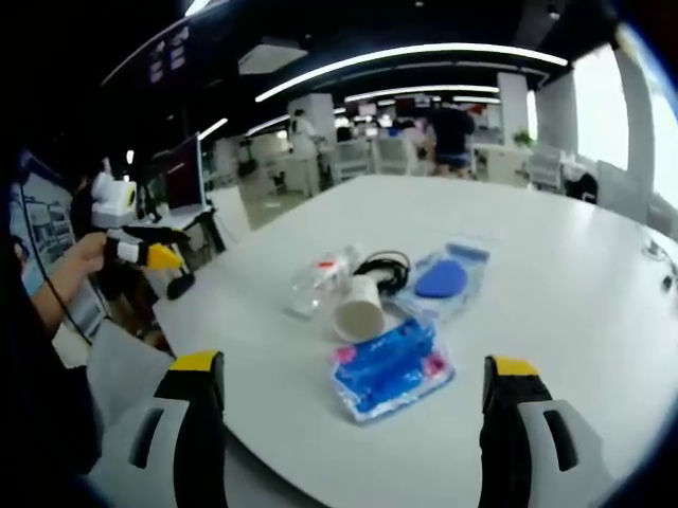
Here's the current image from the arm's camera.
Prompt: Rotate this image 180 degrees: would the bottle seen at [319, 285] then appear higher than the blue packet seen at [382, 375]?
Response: no

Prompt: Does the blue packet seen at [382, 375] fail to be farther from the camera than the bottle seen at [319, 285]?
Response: yes

